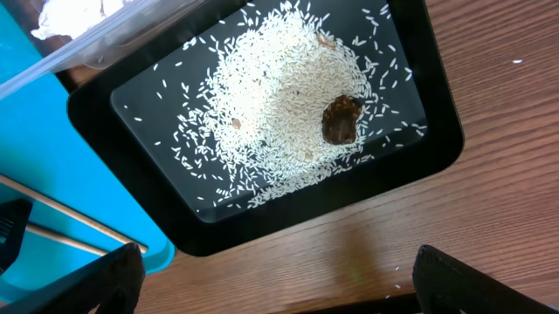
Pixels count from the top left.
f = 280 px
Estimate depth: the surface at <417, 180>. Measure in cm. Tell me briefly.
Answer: Estimated at 23.1 centimeters.
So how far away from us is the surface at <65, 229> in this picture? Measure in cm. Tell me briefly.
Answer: Roughly 33.7 centimeters from the viewpoint.
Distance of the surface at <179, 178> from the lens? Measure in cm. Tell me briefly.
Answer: Its depth is about 29.0 centimeters.
